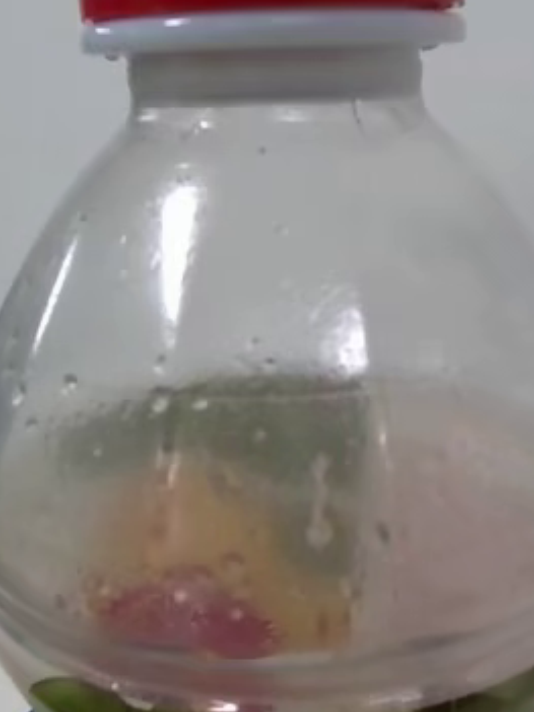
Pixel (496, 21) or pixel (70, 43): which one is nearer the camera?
Pixel (496, 21).
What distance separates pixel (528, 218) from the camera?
~41.1 centimetres.
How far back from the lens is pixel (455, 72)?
~42.2 centimetres.
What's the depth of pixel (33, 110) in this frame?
~72.4 centimetres.
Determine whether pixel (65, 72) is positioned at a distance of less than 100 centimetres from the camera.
Yes.
